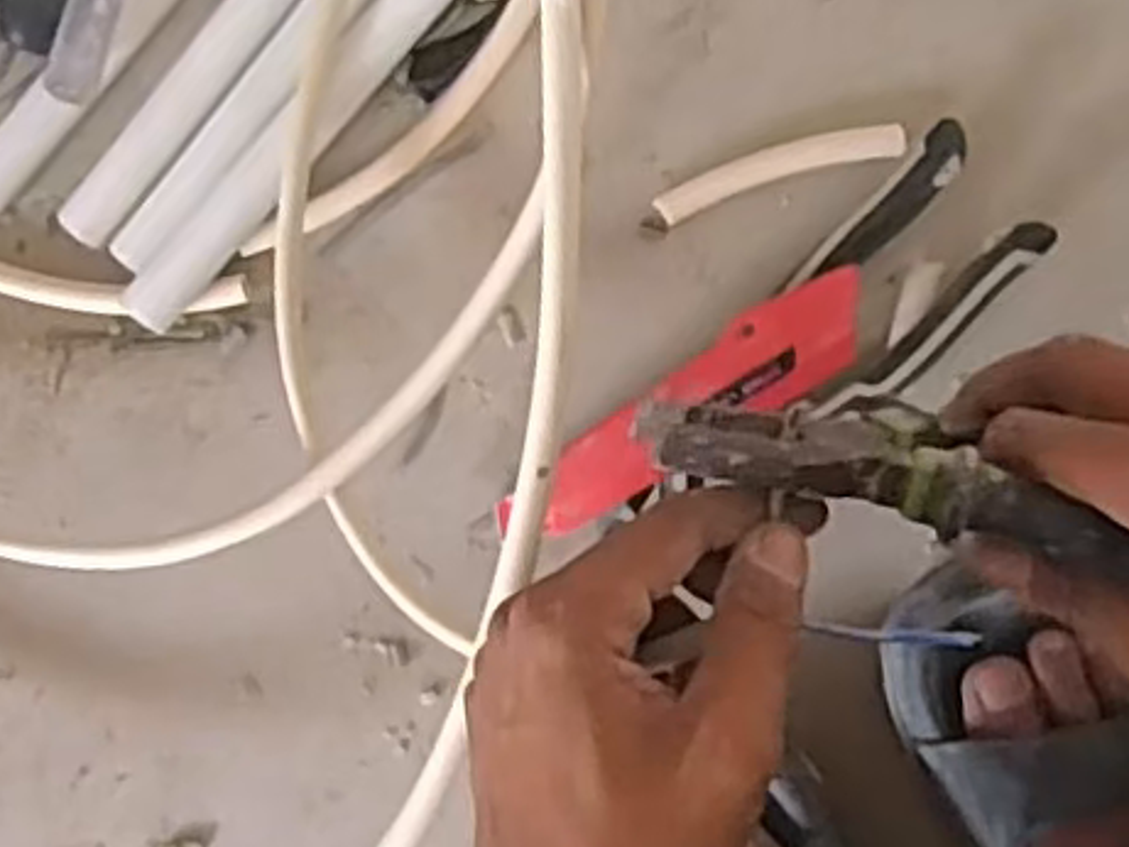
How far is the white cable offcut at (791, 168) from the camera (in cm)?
48.3
